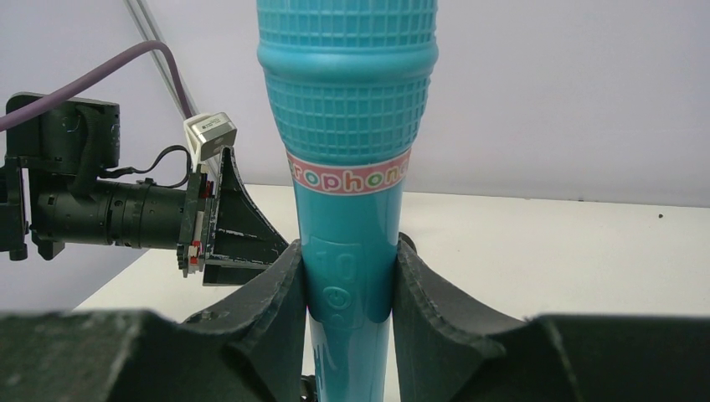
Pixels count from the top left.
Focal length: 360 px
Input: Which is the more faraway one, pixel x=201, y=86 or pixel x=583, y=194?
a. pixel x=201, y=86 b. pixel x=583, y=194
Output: a
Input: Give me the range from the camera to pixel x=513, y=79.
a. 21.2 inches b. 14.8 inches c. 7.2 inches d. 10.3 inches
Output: a
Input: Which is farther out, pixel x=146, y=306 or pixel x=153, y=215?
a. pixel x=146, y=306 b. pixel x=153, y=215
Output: a
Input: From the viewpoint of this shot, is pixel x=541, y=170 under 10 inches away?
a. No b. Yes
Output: a
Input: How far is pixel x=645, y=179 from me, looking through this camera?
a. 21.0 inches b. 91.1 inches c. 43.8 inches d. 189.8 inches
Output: a
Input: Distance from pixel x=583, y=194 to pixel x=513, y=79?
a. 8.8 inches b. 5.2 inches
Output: a
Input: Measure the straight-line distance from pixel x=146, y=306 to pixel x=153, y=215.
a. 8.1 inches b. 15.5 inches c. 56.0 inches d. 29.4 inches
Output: b
